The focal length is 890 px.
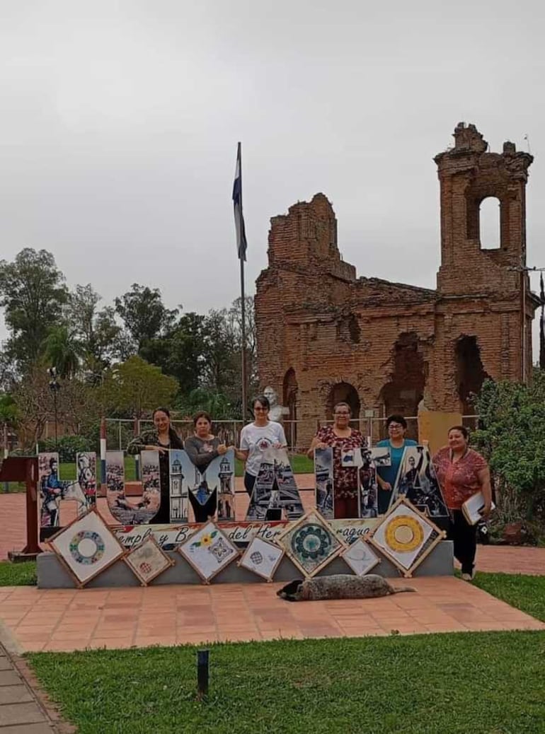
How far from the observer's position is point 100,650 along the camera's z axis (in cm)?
575

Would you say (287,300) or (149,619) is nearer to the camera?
(149,619)

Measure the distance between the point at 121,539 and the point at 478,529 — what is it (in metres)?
4.78

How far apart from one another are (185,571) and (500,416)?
561 cm

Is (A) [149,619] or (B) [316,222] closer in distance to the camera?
(A) [149,619]

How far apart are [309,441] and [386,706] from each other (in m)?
26.9

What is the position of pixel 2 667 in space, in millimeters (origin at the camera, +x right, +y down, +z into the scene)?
(-1637, 1825, 5383)

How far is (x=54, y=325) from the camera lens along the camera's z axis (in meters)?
56.2

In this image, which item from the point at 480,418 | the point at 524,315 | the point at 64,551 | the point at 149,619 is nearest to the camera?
the point at 149,619

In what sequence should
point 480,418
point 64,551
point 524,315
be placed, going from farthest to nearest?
point 524,315 > point 480,418 > point 64,551

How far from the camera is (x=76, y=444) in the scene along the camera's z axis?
3183cm

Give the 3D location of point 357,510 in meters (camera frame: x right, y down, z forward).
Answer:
(0.84, 1.42, 8.73)

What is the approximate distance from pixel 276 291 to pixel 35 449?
34.3ft

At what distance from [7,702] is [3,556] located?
5753 millimetres

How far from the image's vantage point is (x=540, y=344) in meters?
34.1

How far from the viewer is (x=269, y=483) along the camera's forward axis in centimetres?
868

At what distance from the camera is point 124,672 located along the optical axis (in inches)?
203

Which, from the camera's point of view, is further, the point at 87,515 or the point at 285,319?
the point at 285,319

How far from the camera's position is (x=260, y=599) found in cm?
738

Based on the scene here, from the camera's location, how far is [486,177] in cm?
3375

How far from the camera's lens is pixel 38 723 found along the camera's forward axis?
14.4 feet

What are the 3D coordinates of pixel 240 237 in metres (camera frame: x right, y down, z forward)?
(-0.84, -3.40, 23.27)

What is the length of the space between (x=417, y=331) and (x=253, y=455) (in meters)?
23.2
